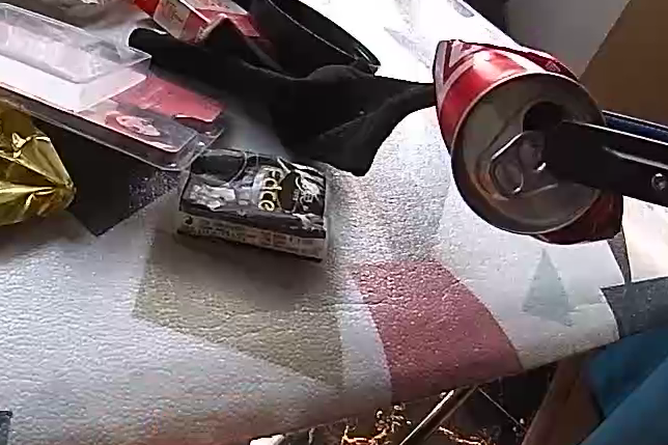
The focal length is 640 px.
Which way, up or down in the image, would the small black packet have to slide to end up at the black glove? up
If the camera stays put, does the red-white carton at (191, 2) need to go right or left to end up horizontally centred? right
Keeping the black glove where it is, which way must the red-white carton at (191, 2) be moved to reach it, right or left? right
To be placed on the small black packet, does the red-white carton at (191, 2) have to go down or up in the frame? down
